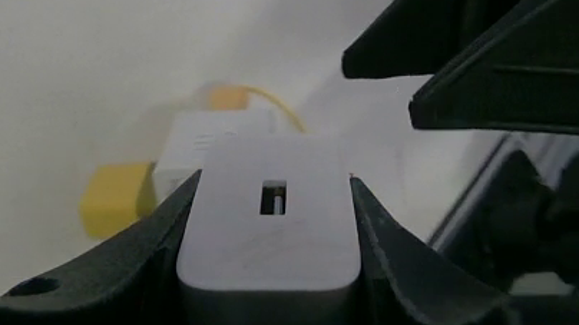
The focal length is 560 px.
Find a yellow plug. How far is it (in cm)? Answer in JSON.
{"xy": [116, 198], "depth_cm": 29.7}
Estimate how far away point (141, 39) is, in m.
0.377
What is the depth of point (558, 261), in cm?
41.1
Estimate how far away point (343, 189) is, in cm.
11.4
